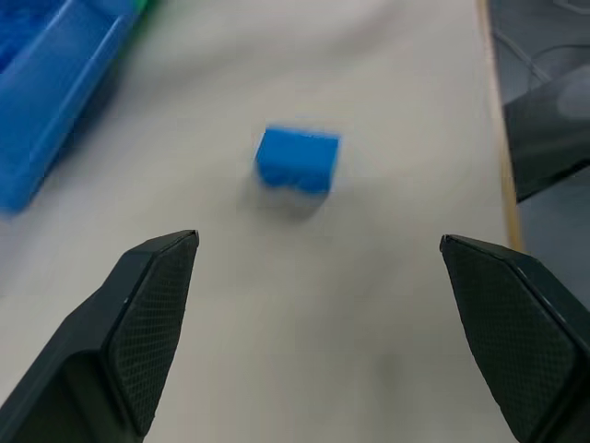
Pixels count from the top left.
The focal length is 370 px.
how wide would u say the small blue block is
Use cm.
3.4 centimetres
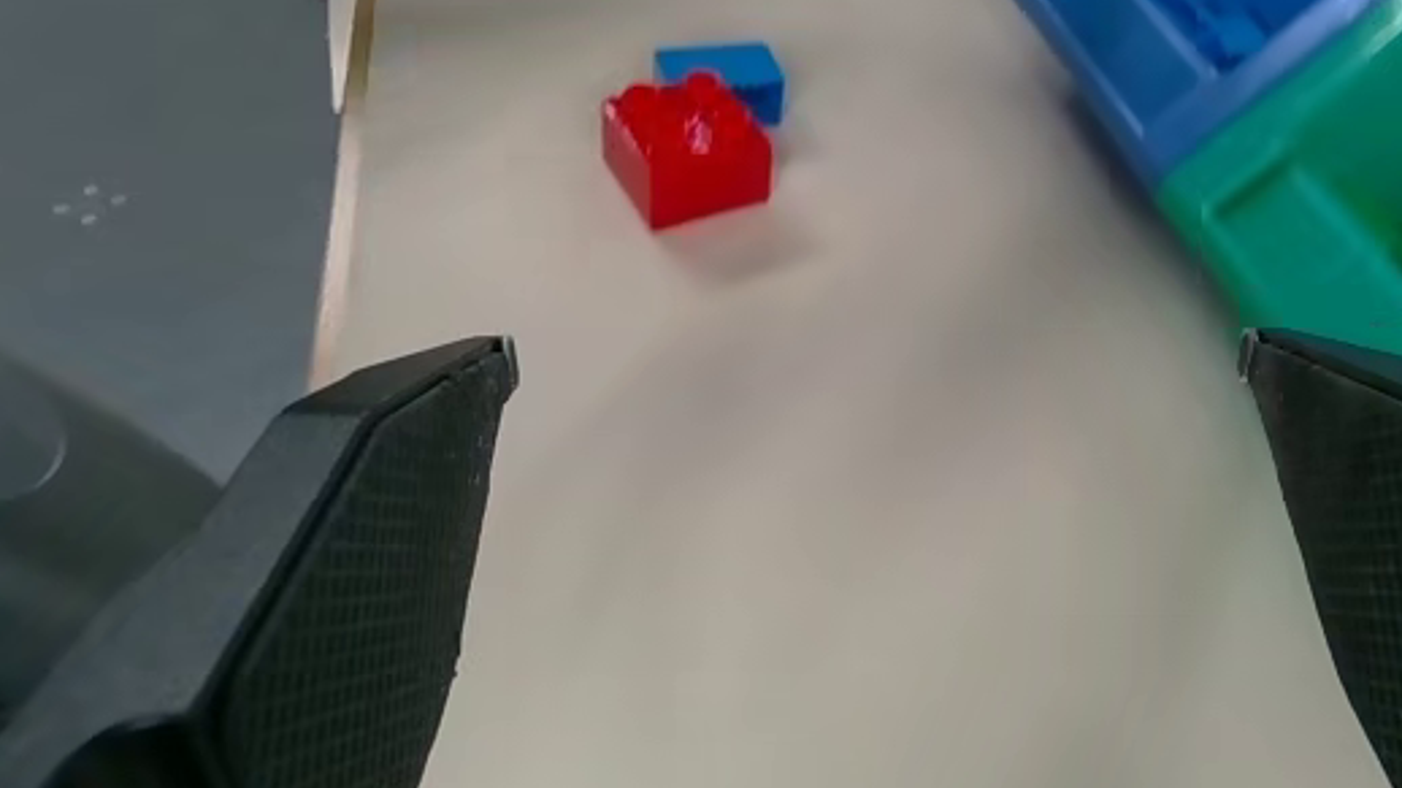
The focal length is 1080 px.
how wide would u say the red block seen at (683,147) is
Use cm.
4.0 centimetres
